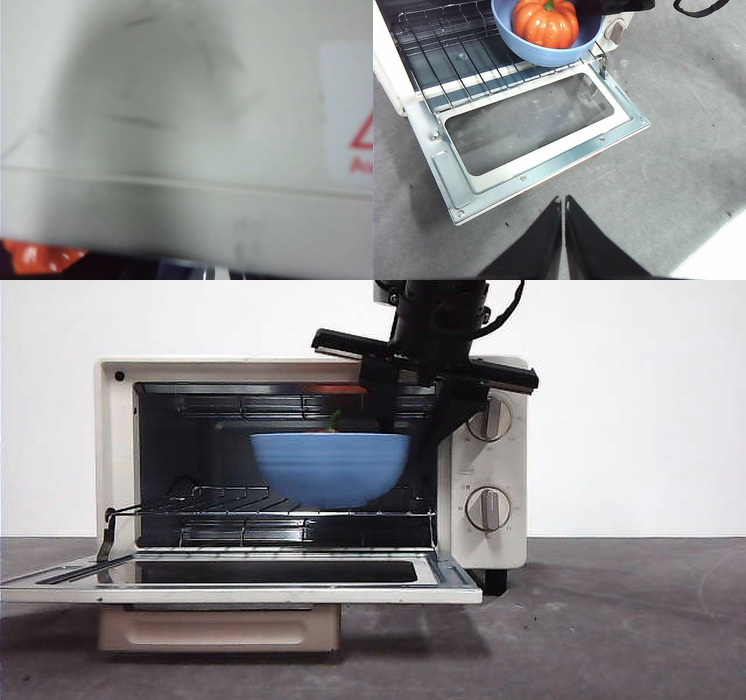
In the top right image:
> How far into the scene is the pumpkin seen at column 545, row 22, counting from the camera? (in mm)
298
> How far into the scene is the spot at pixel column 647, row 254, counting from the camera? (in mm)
341
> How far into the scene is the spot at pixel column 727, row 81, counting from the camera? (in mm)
548
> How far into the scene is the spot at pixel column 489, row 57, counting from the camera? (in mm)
407
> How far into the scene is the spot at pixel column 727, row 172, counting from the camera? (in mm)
432
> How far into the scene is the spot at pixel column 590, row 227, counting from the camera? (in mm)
89
